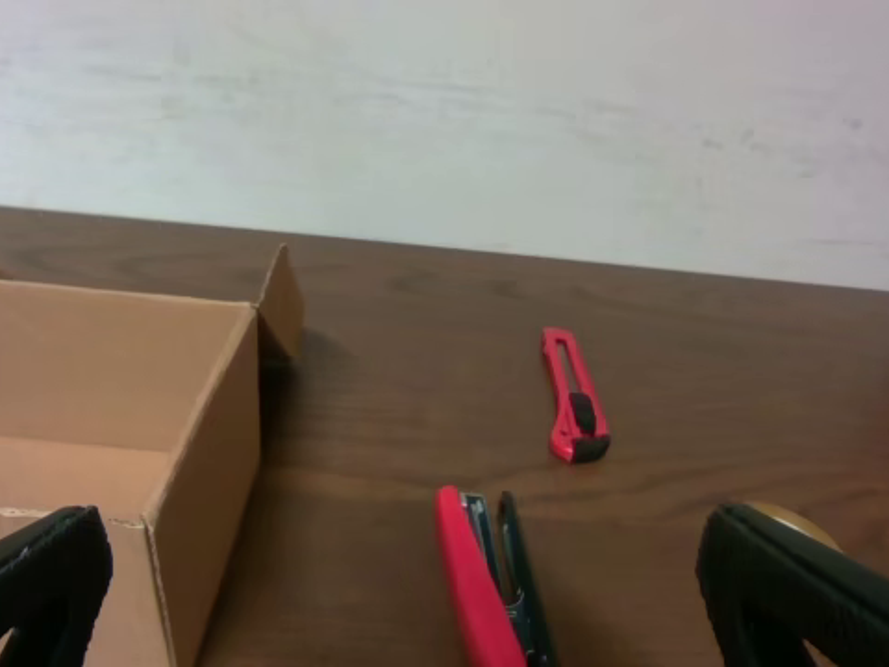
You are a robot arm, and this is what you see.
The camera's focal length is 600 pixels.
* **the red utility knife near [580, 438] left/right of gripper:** Right.
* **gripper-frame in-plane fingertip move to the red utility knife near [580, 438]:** Right 11.2 cm; down 13.9 cm.
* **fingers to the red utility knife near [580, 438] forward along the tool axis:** 23.3 cm.
